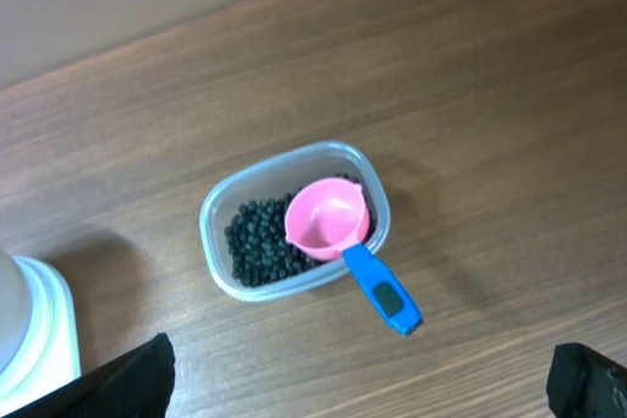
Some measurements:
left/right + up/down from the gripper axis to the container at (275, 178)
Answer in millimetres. The gripper should go 89mm to the left and 53mm down.
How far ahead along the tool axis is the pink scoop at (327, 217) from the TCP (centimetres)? 25.9cm from the fingertips.
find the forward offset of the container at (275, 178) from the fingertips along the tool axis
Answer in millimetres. 283mm ahead.
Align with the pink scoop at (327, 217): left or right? Hmm, left.
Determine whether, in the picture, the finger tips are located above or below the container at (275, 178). The finger tips appear below the container at (275, 178) in the picture.
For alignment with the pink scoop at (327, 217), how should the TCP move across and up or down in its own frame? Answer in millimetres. You'd move 39mm to the left and 82mm down.
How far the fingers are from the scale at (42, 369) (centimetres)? Looks like 42.4cm.
